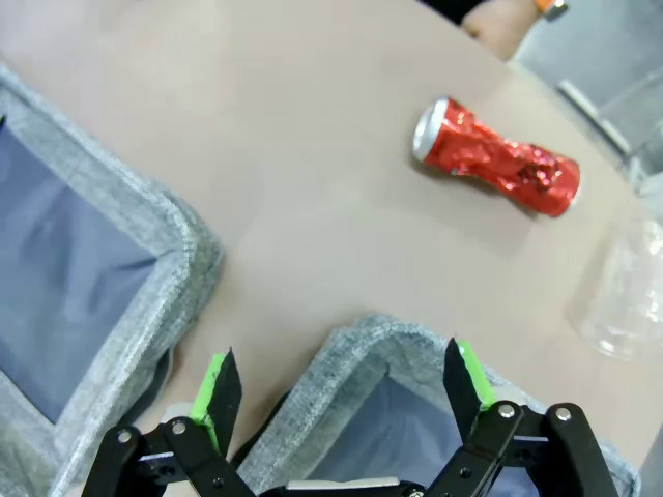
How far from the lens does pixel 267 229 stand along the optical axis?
0.248 metres

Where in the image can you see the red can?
(496,157)

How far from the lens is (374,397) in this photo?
0.773 ft

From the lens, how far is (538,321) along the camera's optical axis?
26.9 centimetres

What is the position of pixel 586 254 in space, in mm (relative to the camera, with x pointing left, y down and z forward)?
(-228, -4, 285)

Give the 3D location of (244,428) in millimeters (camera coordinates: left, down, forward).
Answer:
(57, 112, 229)

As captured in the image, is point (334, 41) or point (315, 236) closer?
point (315, 236)

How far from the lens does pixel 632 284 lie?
291 mm

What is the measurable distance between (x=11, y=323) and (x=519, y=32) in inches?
23.38

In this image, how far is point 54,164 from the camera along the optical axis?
0.222 metres

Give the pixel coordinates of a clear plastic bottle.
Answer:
(627,295)

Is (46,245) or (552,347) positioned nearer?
(46,245)

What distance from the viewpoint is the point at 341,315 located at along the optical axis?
0.248 metres

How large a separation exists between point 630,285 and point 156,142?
1.433 feet

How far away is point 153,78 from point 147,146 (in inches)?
2.38

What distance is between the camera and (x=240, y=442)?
227mm

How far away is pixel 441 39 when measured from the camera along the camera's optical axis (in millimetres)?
290

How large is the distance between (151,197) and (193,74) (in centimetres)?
14.4
